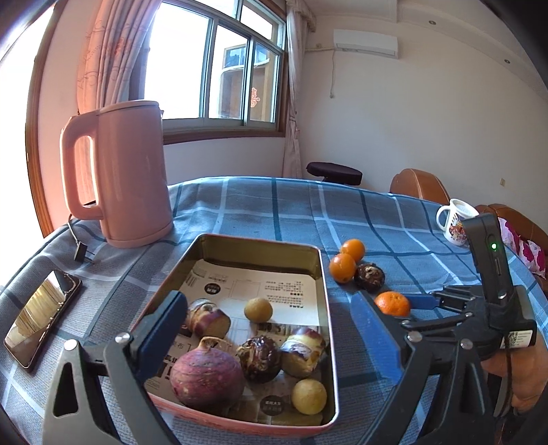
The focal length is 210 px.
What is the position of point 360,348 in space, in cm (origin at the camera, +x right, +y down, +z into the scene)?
(8.6, 12.2, 16.7)

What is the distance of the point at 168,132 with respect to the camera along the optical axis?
3.417ft

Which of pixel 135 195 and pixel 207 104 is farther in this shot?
pixel 207 104

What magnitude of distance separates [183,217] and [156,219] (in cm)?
7.7

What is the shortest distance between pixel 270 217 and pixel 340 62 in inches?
103.57

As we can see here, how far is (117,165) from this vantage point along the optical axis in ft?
0.78

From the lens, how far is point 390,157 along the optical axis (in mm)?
2138

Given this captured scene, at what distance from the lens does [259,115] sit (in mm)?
2007

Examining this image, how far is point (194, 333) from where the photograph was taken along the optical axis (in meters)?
0.15

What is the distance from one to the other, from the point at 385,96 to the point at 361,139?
2.142 feet

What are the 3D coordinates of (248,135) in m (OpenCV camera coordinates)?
(-0.218, -0.760, 1.725)

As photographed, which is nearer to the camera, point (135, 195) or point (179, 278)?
point (179, 278)

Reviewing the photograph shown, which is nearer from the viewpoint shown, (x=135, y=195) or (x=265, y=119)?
(x=135, y=195)

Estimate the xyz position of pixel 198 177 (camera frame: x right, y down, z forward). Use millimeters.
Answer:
(-512, -312, 1345)

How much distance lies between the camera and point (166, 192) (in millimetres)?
336

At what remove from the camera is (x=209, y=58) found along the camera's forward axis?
1106 mm

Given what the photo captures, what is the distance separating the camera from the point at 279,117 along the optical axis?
2178mm

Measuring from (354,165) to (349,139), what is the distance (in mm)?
324

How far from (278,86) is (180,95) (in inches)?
51.68

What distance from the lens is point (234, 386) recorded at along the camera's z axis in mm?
98

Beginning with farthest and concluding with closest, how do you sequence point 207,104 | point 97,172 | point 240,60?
point 240,60, point 207,104, point 97,172

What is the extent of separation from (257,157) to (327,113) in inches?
44.66

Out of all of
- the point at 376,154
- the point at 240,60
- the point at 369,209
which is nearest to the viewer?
the point at 369,209
